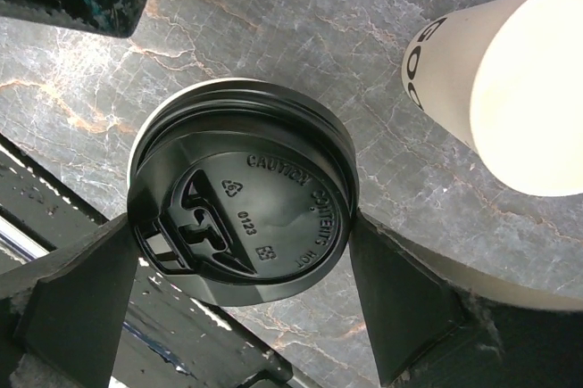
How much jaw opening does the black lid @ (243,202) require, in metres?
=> About 0.078 metres.
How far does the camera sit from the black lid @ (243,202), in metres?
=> About 0.128 metres.
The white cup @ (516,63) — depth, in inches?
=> About 5.7 inches.
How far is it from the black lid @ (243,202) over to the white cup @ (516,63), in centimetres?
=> About 11.6 centimetres.
